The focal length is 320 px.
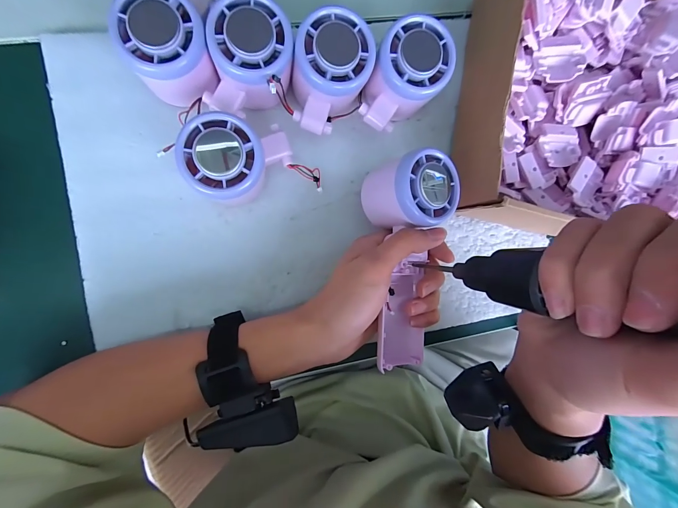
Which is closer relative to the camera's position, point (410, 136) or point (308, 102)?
point (308, 102)

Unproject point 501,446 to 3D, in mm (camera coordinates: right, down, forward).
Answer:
(143, 170, 282)

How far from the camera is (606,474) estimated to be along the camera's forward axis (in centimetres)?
25.3

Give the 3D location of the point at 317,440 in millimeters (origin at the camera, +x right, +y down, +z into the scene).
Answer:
(-25, 209, 352)

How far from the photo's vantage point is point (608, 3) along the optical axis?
0.25 m

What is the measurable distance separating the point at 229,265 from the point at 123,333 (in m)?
0.10

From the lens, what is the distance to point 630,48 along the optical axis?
0.887 ft

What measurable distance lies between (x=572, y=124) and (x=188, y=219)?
0.33m

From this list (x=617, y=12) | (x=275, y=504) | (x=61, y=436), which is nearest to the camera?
(x=61, y=436)

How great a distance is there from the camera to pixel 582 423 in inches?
7.53

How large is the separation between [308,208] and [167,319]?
0.478ft

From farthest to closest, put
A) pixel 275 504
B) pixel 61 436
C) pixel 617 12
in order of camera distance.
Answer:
pixel 617 12 → pixel 275 504 → pixel 61 436

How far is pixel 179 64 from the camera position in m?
0.21

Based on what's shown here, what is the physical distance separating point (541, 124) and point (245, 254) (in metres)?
0.27

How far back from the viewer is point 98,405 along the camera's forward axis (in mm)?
199

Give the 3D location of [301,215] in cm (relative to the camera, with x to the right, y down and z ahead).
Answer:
(-3.2, -3.2, 26.9)

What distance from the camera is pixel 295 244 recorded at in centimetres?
27.0

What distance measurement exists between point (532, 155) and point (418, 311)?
166 mm

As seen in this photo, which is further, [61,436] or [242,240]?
[242,240]

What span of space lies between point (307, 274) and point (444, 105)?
0.19 metres

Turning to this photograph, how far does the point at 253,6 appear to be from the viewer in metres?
0.21

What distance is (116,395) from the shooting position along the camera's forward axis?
0.21m

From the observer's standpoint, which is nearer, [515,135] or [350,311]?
[350,311]
